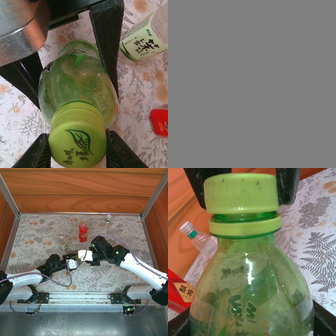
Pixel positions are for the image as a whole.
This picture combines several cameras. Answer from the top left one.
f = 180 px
**Question:** Distance, please: fingertips to the yellow-green cap located at (77, 145).
**Answer:** 14 mm

